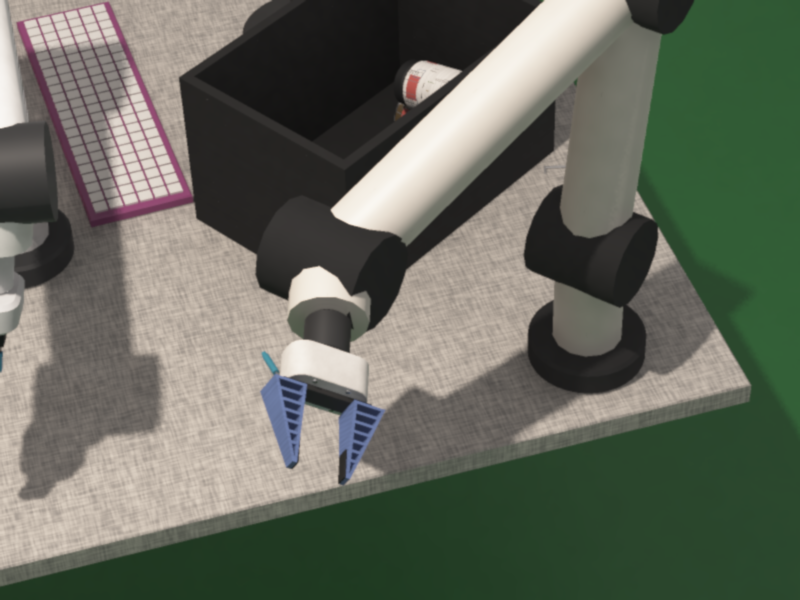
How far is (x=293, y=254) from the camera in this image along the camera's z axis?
205.8cm

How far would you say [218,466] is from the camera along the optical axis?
92.31 inches

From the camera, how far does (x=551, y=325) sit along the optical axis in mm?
2438

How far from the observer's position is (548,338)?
2423mm

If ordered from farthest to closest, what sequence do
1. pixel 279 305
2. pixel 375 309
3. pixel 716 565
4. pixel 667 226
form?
pixel 667 226, pixel 716 565, pixel 279 305, pixel 375 309

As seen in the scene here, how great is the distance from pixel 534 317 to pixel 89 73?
0.748m

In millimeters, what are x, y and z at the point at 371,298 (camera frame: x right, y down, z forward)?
(-28, -1, 2071)

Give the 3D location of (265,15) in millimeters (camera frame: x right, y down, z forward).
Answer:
(-182, -386, 2905)

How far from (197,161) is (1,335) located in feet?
1.468

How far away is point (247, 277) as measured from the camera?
256.0 centimetres

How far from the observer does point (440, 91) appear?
96.60 inches

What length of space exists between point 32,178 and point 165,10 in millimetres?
954

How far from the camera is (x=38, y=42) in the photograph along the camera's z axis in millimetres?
2877

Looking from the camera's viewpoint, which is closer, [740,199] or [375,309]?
[375,309]

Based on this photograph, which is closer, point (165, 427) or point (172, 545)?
point (165, 427)

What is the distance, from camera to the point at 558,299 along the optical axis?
2.371 metres

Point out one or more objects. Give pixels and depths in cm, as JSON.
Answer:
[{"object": "keyboard", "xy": [103, 115], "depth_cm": 276.1}]

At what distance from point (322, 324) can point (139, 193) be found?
2.267 feet
